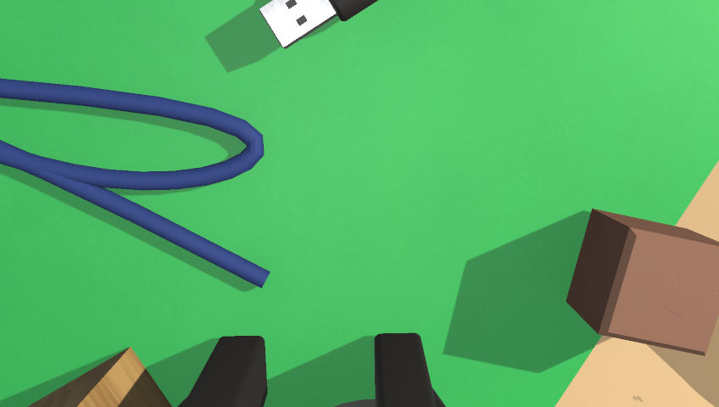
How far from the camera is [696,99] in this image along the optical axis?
0.126 m

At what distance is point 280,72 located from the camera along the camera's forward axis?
125 millimetres

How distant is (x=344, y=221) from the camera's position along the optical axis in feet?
0.428

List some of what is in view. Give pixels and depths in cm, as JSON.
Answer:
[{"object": "cube", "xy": [647, 282], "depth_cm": 11.2}]

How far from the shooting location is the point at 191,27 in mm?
123

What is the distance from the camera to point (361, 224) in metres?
0.130

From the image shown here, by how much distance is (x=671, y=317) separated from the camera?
113mm

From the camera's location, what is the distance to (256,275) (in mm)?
128

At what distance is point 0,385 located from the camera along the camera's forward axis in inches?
5.38
